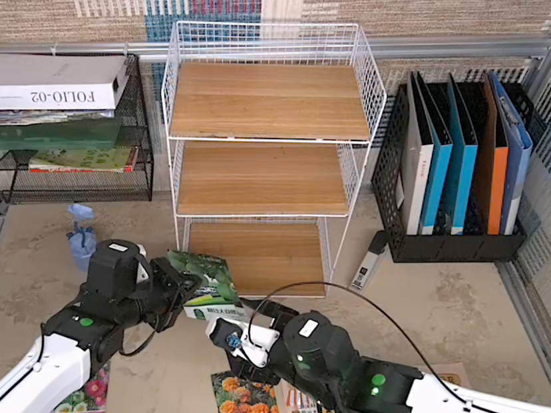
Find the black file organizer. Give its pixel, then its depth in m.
(450, 159), 0.899 m
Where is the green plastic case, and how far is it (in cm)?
(104, 136), 101.5 cm
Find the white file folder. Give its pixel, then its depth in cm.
(419, 148), 88.2 cm
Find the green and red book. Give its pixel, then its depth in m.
(122, 161), 1.029 m
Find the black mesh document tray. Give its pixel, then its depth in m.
(20, 185), 1.222 m
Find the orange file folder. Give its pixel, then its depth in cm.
(496, 203), 98.9 cm
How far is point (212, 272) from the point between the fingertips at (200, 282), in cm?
3.6
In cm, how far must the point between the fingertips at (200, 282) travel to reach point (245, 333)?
21.9
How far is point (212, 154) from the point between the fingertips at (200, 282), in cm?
27.5
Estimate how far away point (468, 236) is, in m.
1.05
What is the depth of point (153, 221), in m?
1.17
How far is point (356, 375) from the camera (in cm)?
58.9
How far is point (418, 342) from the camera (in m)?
0.99
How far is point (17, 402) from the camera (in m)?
0.49
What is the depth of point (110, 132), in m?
1.02
